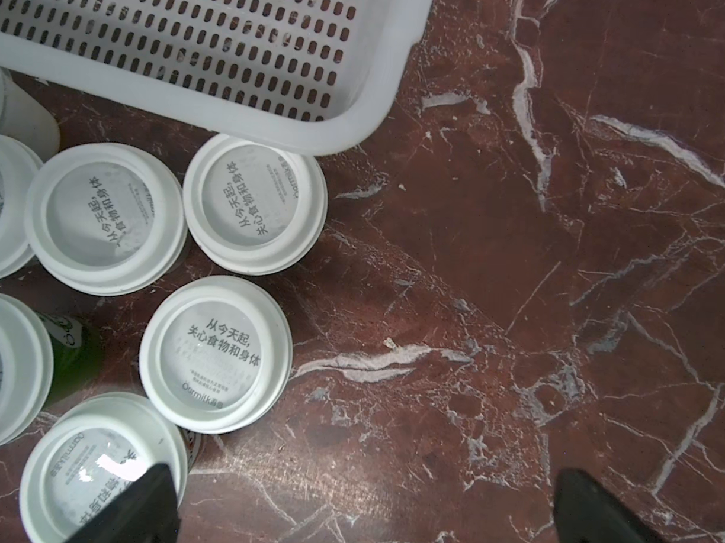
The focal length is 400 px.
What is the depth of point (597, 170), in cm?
28.3
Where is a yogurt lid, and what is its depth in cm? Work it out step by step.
Position in the image: (217, 349)
Edges: (156, 311), (276, 397)
Apparent size = sqrt((276 - 156)**2 + (397 - 311)**2) = 148 px
True size ~ 6.8 cm
Depth = focal length * true size / apparent size = 400 * 6.8 / 148 = 18.4 cm
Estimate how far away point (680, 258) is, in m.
0.28
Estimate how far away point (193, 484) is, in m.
0.26
